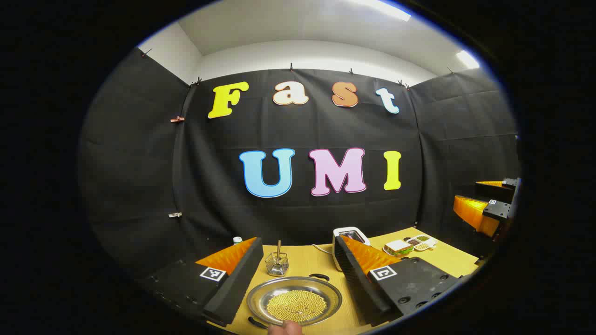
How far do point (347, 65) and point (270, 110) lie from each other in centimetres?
83.3

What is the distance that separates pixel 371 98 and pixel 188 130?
1.361m

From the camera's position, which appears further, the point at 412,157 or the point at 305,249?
the point at 412,157

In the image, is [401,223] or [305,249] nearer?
[305,249]

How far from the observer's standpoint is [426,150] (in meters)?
0.871

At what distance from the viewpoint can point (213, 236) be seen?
0.809m

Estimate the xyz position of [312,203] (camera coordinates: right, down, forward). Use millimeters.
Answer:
(71, 222, 902)

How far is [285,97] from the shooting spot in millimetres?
877

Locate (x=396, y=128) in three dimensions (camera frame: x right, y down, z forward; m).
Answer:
(0.692, -0.356, 0.898)

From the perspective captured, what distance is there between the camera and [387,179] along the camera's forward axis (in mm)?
910

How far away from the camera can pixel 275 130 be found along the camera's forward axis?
875mm

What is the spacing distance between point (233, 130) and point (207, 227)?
749 millimetres

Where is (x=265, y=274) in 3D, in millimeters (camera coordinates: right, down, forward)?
(-154, 511, 492)

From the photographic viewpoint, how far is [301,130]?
883 millimetres

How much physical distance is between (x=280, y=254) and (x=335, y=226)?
472 mm

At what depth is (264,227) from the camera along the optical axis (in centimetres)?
88.3

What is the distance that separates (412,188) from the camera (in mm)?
921

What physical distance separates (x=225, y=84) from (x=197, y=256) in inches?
54.74

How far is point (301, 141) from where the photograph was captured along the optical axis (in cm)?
88.5

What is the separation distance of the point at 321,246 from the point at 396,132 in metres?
0.998

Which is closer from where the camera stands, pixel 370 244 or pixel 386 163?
pixel 370 244
